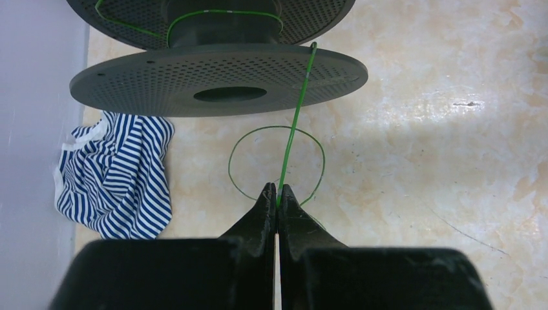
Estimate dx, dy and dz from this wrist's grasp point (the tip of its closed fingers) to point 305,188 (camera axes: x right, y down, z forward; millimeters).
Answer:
(36, 25, 226)

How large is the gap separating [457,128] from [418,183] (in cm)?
7.9

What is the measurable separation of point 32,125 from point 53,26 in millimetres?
190

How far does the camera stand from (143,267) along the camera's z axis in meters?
0.032

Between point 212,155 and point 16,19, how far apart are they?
0.403 metres

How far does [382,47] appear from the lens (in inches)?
14.25

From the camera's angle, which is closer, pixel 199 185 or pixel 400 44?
pixel 400 44

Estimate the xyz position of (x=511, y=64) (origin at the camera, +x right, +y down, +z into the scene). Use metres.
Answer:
(0.267, -0.103, 0.316)

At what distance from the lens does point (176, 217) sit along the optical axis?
1.413 ft

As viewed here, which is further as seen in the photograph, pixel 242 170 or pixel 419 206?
pixel 242 170

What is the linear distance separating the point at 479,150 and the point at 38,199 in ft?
2.197

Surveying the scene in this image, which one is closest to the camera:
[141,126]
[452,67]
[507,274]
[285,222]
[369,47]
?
[285,222]

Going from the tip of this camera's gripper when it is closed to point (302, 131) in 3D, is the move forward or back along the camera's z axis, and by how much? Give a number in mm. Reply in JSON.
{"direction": "forward", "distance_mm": 234}

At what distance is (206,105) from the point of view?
0.210 m

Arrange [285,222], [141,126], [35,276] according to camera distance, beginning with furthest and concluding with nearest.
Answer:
[35,276], [141,126], [285,222]

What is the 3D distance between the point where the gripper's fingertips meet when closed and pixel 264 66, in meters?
0.068

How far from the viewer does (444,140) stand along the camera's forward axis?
33.0 cm

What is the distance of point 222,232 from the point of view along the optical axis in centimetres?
40.5

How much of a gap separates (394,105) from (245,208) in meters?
0.242

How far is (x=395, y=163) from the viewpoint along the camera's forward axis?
0.344m

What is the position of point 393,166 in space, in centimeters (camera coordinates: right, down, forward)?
(14.3, 1.5, 34.4)

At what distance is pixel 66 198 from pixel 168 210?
20.7 centimetres

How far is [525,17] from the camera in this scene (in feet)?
1.040

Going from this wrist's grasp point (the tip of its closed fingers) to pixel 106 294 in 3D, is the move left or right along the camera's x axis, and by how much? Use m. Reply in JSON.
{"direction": "left", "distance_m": 0.019}

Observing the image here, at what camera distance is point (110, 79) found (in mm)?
137

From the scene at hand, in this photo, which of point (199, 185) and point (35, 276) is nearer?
point (199, 185)

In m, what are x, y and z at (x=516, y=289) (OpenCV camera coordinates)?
(0.255, 0.143, 0.295)
